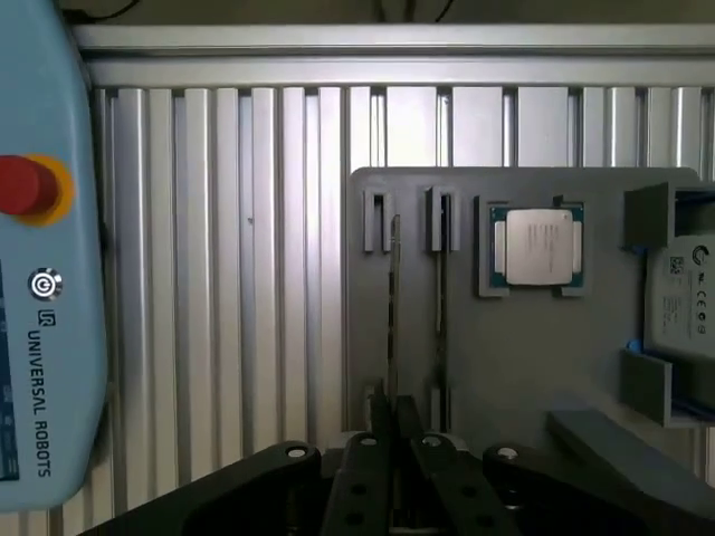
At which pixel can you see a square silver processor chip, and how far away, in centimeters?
(533, 249), 24.4 centimeters

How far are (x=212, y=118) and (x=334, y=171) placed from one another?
8.0 centimetres

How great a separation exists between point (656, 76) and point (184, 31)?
0.935ft

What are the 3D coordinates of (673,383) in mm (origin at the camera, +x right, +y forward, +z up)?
(169, 232, -59)

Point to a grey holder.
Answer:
(526, 369)

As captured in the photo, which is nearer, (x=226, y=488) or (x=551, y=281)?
(x=226, y=488)

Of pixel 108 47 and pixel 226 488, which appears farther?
pixel 108 47

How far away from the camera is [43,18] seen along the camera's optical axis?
0.227 metres

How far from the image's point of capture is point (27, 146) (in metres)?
0.227

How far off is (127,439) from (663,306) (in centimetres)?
32.1

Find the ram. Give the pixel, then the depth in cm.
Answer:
[392,303], 25.7 cm

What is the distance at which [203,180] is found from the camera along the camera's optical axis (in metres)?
0.264

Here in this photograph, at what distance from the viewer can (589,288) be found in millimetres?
248

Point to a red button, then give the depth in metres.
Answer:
(27, 185), 0.210 metres

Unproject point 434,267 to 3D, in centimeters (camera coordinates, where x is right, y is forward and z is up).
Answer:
(4.5, 25.7, 0.3)

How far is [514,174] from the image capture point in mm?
256

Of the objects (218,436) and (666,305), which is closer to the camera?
(666,305)

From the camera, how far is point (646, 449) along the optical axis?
20.4 centimetres

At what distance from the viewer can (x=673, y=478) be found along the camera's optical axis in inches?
6.75

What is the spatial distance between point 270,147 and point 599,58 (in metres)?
0.206

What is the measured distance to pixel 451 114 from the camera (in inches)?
10.40
